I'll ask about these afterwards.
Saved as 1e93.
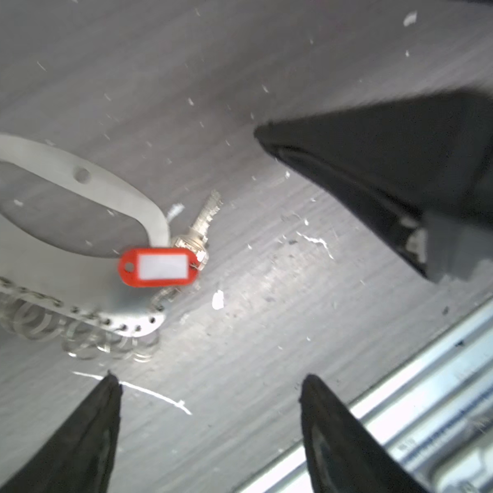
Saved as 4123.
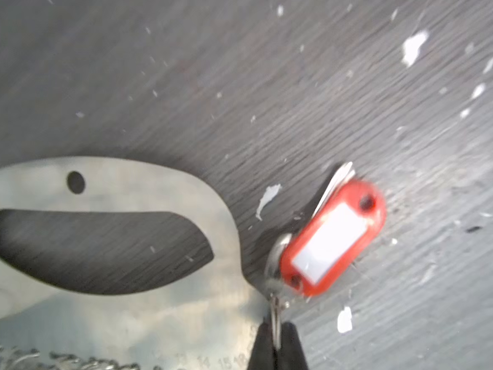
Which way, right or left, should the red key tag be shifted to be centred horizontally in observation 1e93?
Right
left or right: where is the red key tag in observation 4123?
Right
